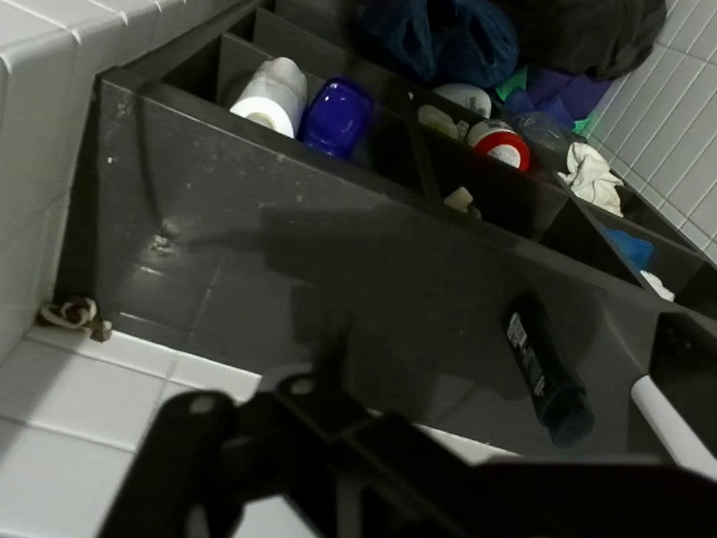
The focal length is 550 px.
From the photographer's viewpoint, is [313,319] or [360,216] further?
[313,319]

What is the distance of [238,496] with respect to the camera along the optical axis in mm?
114

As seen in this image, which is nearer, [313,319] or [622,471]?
[622,471]

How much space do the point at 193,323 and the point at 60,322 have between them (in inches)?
3.94

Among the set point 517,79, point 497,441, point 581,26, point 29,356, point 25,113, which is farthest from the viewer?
point 517,79

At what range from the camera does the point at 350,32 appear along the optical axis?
1.136 metres

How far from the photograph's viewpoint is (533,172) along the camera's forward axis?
2.783 feet

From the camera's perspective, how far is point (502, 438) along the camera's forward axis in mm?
568

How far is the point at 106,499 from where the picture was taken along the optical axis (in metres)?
0.380

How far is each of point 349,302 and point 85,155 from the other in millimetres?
224

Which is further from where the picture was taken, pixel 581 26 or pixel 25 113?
pixel 581 26

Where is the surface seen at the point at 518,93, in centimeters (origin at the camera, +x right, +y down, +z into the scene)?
(37.2, -40.7, 124.4)

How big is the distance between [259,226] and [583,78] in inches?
42.78

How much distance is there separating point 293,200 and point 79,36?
165mm

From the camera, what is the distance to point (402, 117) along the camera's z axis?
0.689 m

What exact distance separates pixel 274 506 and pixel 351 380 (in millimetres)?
132

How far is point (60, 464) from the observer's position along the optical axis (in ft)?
1.268

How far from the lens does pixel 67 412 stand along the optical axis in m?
0.418

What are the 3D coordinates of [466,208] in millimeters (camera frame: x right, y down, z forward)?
(147, -82, 733)

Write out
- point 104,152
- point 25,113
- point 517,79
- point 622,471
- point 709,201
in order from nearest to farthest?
point 622,471
point 25,113
point 104,152
point 709,201
point 517,79

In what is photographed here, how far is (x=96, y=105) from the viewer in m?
0.387

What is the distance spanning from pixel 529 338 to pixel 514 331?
0.085ft

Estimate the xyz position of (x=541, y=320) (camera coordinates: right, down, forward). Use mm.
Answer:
(151, 43, 441)
